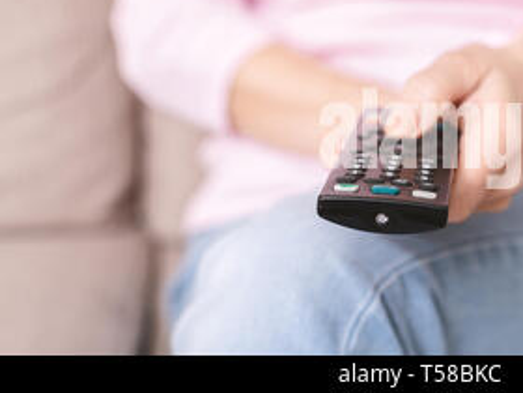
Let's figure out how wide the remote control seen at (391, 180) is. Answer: Just about 0.047 metres.
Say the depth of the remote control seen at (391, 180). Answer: Close to 0.425 metres.
